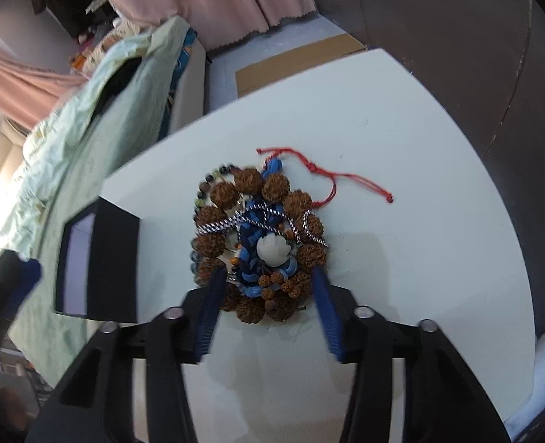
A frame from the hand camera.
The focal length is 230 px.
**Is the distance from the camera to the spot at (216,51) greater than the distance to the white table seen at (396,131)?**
Yep.

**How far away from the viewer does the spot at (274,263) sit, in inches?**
Looks like 4.8 inches.

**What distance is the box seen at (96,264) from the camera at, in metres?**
Roughly 0.154 metres from the viewpoint.

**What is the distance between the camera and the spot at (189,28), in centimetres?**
Depth: 92.9 centimetres.

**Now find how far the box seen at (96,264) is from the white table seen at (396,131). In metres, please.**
Just about 0.274 metres.

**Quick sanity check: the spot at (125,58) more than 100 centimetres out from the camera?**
Nope.

